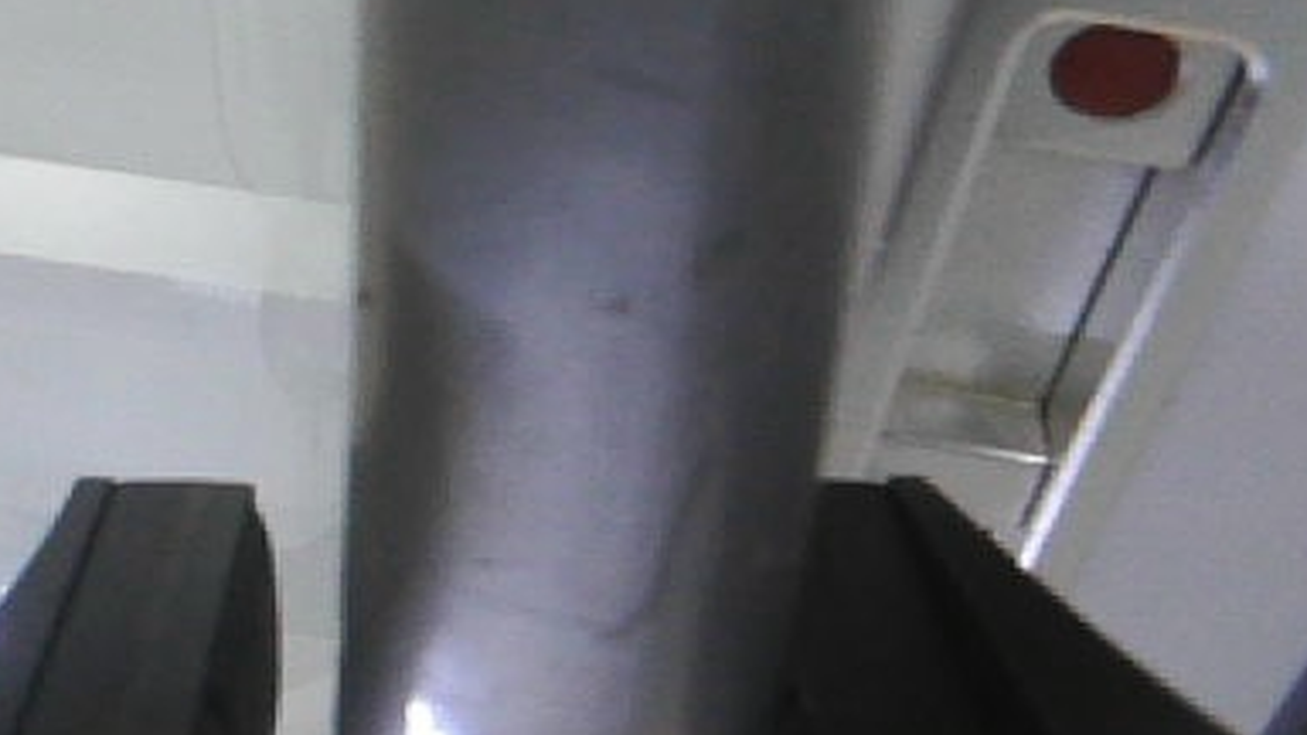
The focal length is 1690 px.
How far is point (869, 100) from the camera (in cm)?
7.1
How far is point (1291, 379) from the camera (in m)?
0.205
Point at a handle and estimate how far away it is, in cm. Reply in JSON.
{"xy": [593, 243], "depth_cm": 7.0}
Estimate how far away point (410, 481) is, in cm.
8.2
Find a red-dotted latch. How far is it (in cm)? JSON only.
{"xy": [1094, 69], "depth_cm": 19.0}
